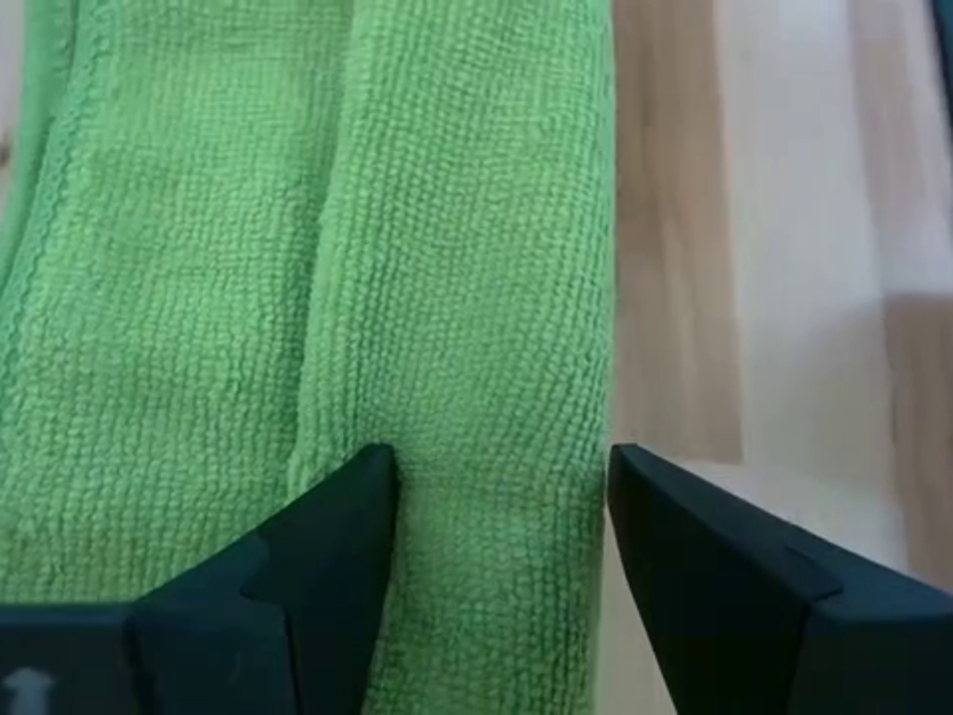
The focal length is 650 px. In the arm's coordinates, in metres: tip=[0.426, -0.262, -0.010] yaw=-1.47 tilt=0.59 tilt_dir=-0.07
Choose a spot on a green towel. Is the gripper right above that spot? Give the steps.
Green towel: pixel (300, 275)
Going straight down, the gripper lands at: (495, 475)
Error right in the picture ≈ -0.035 m
Error up in the picture ≈ 0.034 m
Picture right, in the arm's axes = (cos(yaw), sin(yaw)) = (cos(-1.47), sin(-1.47)) = (0.101, -0.995)
Picture up, in the arm's axes = (-sin(yaw), cos(yaw)) = (0.995, 0.101)
Move = error right × picture right + error up × picture up = -0.035 × (0.101, -0.995) + 0.034 × (0.995, 0.101) = (0.030, 0.038) m
Target = tip + move = (0.426, -0.262) + (0.030, 0.038) = (0.456, -0.224) m
Distance to move = √(0.030² + 0.038²) = 0.048 m
Lined up (within 0.02 m)? 0.048 ≥ 0.02, so no
